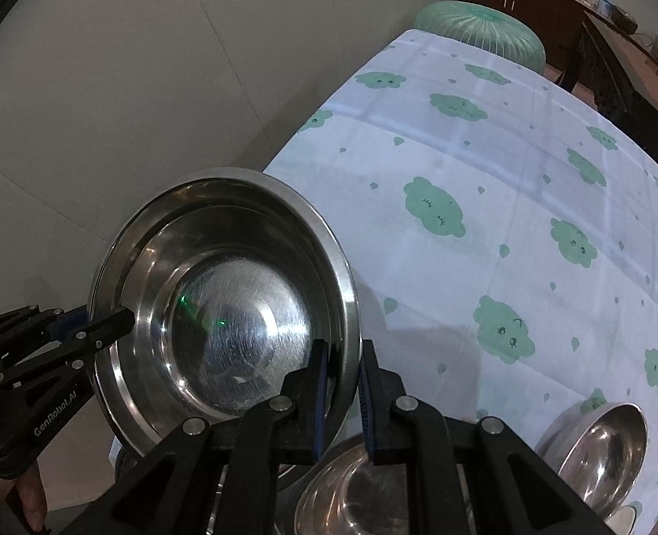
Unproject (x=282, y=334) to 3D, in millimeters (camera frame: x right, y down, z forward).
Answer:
(-28, 40, 165)

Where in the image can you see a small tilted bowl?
(603, 450)

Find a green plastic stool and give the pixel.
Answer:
[483, 26]

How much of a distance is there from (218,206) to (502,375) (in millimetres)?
243

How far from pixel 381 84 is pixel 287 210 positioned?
0.289 m

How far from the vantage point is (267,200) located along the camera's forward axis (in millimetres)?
136

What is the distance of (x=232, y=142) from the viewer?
0.533 metres

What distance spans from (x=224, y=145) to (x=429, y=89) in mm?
412

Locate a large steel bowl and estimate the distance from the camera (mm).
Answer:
[225, 318], 174 mm

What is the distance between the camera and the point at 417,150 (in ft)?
0.860

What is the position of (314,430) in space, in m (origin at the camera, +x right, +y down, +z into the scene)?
(-0.004, 0.045, 0.068)

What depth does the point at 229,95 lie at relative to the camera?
0.456 meters

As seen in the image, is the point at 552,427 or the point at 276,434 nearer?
the point at 276,434

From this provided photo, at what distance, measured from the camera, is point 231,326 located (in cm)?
17.3

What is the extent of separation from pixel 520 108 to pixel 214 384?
44.5 centimetres

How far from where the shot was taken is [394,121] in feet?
0.916

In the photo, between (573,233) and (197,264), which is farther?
(573,233)

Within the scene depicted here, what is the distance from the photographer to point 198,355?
17.2 centimetres

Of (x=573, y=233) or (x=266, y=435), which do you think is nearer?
(x=266, y=435)

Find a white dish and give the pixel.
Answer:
(625,514)

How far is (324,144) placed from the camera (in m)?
0.284
